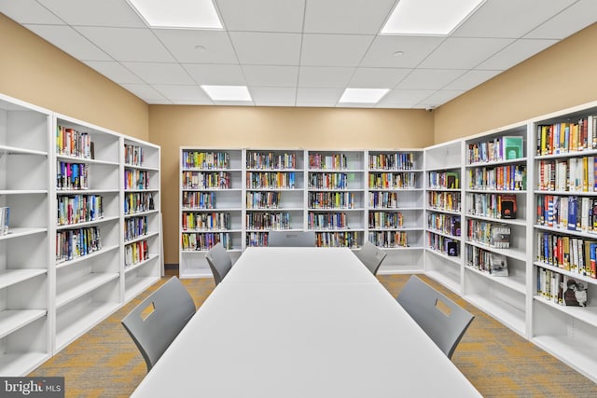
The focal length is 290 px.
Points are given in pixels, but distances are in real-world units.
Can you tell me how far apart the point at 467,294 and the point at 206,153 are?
168 inches

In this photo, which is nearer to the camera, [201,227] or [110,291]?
[110,291]

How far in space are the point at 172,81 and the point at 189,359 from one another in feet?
12.1

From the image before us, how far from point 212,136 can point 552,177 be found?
4517 millimetres

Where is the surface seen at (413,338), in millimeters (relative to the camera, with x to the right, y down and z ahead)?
(480, 583, 1199)

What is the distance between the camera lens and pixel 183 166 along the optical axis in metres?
4.54

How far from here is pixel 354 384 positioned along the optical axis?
3.04 feet

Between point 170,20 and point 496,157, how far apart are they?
3.53 meters

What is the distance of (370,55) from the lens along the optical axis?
10.0 feet

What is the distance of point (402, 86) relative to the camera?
3957 millimetres

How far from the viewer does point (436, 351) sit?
111cm

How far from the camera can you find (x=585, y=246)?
223 cm

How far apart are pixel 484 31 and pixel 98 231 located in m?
4.32

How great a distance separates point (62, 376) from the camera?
2.18m

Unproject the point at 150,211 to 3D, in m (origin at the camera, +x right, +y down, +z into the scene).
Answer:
(-2.16, 0.18, 4.20)

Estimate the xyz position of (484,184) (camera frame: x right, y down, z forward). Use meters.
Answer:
(2.21, -0.18, 3.41)

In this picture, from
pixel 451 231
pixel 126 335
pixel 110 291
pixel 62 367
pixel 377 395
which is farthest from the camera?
pixel 451 231

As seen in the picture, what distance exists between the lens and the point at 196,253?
4.80m

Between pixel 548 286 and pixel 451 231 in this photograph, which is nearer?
pixel 548 286

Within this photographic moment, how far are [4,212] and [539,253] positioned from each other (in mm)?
4329

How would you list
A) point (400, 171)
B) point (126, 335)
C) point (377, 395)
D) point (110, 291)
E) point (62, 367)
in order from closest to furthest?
point (377, 395) → point (62, 367) → point (126, 335) → point (110, 291) → point (400, 171)

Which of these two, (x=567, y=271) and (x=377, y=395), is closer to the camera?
(x=377, y=395)

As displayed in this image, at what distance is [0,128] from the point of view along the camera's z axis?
2250 mm
